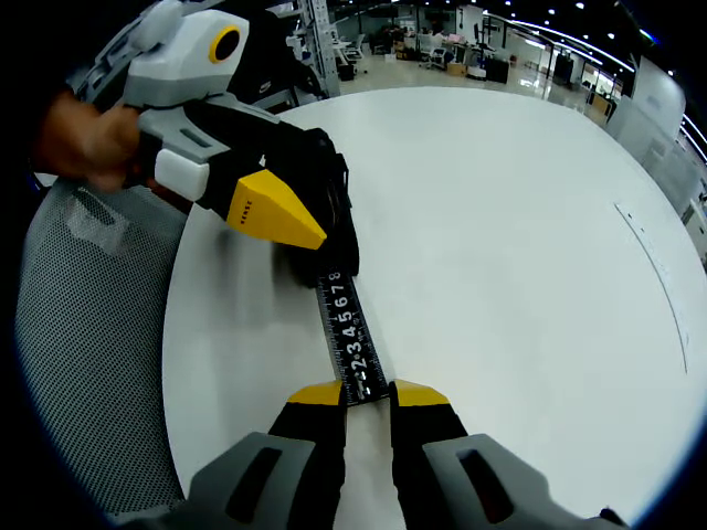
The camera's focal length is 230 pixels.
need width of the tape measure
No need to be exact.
2 cm.
